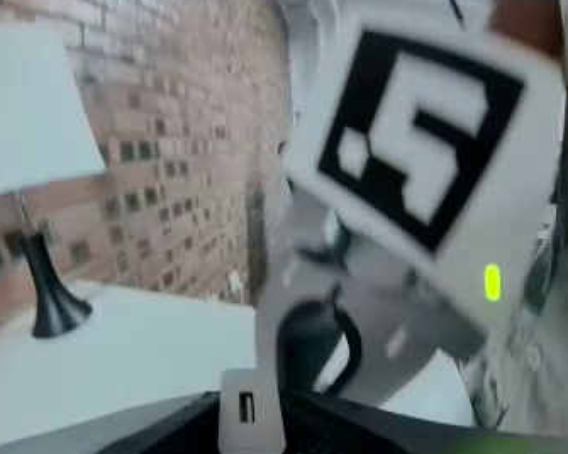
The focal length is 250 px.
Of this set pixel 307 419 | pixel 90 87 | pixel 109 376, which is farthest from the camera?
pixel 90 87

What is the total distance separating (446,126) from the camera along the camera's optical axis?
0.080m

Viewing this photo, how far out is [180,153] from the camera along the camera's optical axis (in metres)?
0.732

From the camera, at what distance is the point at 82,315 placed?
0.263 metres

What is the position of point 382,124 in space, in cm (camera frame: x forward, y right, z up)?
(9.4, 3.7, 3.9)

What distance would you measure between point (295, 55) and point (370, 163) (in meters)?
2.994

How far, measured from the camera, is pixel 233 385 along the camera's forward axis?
0.236 feet

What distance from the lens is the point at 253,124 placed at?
1420 millimetres

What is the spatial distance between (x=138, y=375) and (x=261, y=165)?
1496mm

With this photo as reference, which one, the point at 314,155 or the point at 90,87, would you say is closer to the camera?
the point at 314,155

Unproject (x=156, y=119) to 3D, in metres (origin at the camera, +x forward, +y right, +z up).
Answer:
(0.611, -0.322, 0.295)

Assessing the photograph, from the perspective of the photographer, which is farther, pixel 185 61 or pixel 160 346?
pixel 185 61

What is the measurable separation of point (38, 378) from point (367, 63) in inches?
14.46

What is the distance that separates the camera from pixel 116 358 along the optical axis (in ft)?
0.699

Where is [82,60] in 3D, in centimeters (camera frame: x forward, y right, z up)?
(36.6, -36.3, 34.1)

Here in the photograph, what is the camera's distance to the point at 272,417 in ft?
0.206

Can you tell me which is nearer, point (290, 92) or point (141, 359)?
point (141, 359)

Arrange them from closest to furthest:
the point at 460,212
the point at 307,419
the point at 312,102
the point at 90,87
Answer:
the point at 307,419 < the point at 460,212 < the point at 312,102 < the point at 90,87

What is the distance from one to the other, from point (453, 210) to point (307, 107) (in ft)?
0.240

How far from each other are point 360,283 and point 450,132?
77 mm

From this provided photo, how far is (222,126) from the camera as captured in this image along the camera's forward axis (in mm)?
1022

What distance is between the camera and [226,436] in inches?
2.16

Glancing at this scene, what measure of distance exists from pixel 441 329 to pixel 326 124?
0.106 meters
